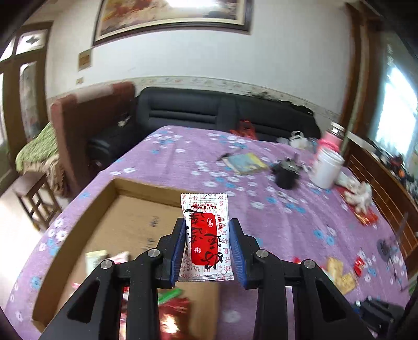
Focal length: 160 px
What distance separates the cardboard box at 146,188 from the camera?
27.3 cm
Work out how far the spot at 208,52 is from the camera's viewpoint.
121.7 cm
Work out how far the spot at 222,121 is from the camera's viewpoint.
130.9 cm
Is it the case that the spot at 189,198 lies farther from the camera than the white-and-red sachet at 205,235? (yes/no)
Yes
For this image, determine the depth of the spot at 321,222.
27.9 cm
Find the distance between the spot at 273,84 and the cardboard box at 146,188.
162.7 cm
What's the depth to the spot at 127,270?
6.4 cm
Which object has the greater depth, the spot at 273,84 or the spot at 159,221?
The spot at 273,84
